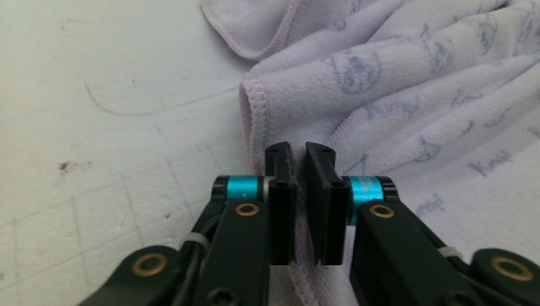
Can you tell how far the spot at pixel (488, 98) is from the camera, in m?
Close to 0.15m.

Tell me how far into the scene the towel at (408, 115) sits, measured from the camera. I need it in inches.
About 5in.

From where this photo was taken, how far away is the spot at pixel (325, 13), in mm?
About 155mm from the camera.

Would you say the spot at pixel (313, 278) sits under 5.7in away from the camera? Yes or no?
Yes.

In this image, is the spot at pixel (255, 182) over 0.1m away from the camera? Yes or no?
No.

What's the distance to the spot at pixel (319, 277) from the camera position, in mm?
I'd estimate 85mm.

